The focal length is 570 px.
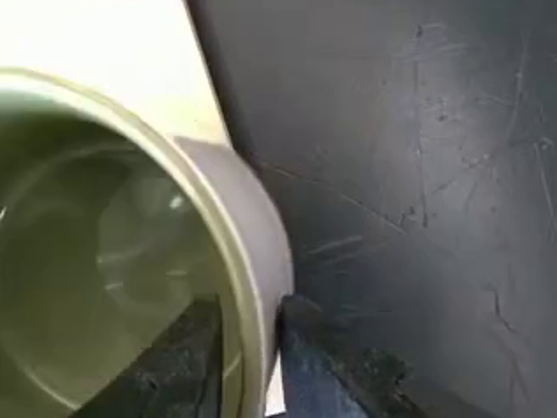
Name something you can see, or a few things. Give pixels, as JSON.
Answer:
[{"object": "mug", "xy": [0, 284]}]

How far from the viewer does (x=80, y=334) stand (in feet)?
0.498

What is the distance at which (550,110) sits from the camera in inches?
8.12

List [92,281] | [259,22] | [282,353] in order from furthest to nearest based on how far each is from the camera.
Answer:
[259,22], [92,281], [282,353]

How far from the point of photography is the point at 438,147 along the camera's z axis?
8.19 inches

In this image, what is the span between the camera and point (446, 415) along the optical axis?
0.213 feet

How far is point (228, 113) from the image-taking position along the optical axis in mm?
209

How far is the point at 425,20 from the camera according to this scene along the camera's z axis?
0.676ft

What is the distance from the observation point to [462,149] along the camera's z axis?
20.8 cm

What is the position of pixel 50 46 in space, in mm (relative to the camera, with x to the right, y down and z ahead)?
(-69, -49, 164)

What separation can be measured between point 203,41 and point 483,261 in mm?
127

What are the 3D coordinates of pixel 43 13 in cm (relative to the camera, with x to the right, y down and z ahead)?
(-7.1, -5.9, 16.4)

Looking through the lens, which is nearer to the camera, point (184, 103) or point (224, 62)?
point (184, 103)

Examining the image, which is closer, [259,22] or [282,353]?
[282,353]

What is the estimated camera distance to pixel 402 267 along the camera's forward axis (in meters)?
0.210

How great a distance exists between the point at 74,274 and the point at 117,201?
0.076ft

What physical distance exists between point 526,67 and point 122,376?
183 mm

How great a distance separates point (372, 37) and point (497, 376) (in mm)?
127
